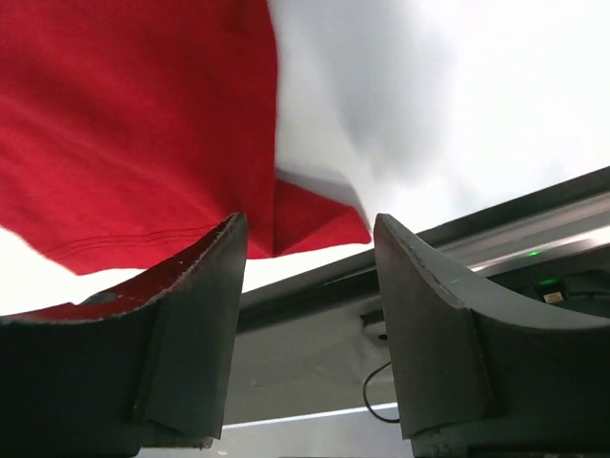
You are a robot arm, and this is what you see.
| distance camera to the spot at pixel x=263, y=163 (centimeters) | 17.9 |
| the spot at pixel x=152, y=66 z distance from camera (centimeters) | 15.3 |
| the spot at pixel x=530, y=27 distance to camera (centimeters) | 14.2 |
